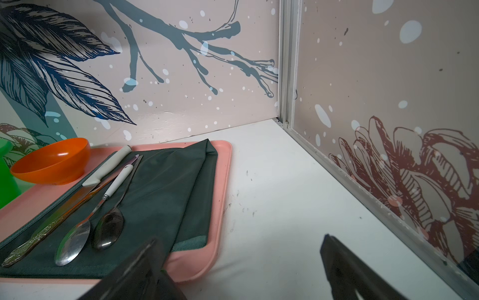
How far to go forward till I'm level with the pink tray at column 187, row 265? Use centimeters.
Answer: Ignoring sideways offset, the pink tray at column 187, row 265 is ahead of the fingertips along the tool axis by 5.6 cm.
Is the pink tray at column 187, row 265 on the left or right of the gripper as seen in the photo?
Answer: Compared with the jaws, the pink tray at column 187, row 265 is off to the left.
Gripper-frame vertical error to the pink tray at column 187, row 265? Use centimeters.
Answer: For the arm to point straight at the pink tray at column 187, row 265, its up/down shift in gripper coordinates is 11.5 cm down.
